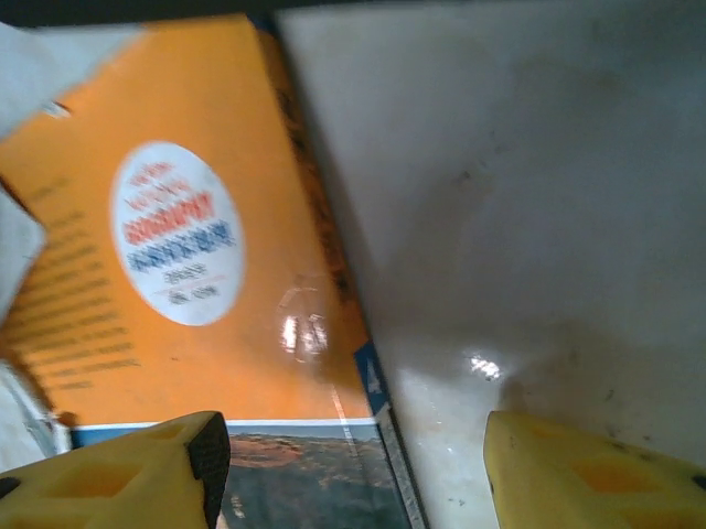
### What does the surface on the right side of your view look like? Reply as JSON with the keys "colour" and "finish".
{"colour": "greyish white", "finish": "shiny, with some smudges and specks"}

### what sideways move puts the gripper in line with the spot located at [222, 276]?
Approximately 3.4 cm left.

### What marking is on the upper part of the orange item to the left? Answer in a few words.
A white oval with red and blue text

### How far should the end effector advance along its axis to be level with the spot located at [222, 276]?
3.1 cm forward.

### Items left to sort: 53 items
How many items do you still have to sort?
I still have 53 items left to sort.

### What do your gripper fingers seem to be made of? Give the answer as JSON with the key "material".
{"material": "yellow plastic with dark pads"}

